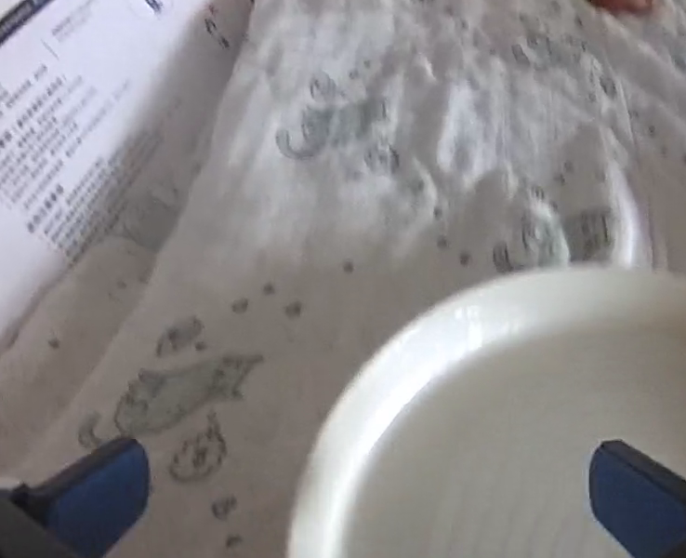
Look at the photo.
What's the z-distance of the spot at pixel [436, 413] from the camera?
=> approximately 18.9 cm
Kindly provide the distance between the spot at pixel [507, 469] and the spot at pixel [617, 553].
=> approximately 4.0 cm
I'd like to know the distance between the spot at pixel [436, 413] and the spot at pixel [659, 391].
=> approximately 6.7 cm
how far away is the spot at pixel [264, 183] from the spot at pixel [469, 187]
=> approximately 7.9 cm
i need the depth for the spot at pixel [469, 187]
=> approximately 26.0 cm
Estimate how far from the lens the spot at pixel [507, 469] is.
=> approximately 18.2 cm
